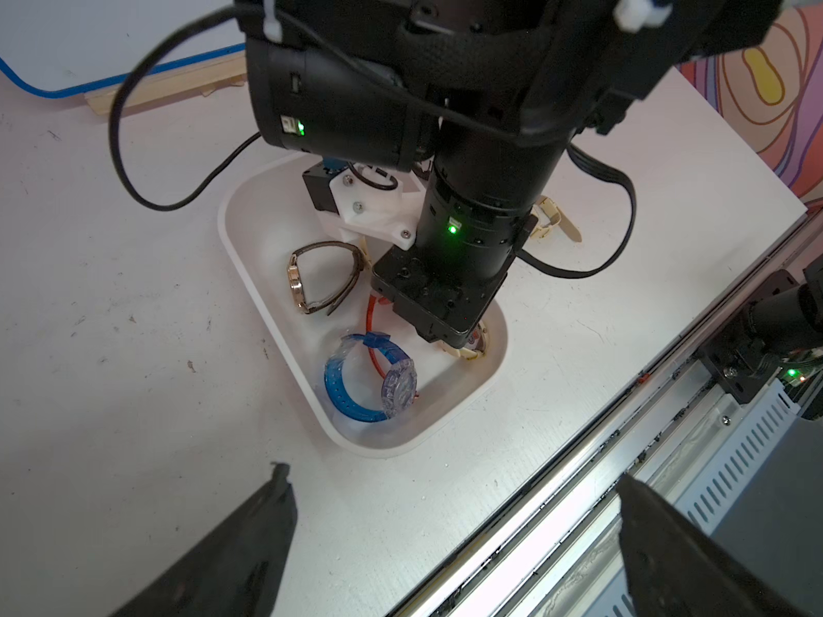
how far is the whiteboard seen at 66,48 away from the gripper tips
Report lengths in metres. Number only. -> 0.442
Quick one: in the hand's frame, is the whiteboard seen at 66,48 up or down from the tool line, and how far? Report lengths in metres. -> 0.136 up
